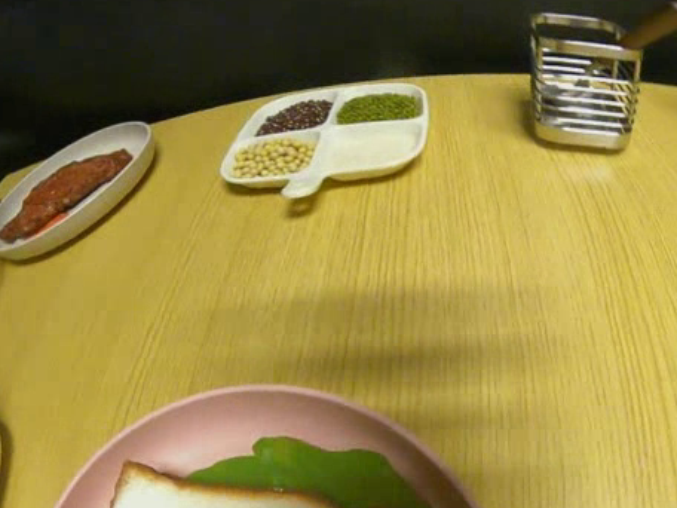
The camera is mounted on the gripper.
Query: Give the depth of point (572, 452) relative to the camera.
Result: 16.9 cm
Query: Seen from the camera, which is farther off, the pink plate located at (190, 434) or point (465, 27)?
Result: point (465, 27)
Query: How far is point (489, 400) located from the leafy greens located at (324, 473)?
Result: 8.3 cm
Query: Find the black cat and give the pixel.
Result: not found
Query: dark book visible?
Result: no
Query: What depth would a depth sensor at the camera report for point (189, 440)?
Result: 19.2 cm
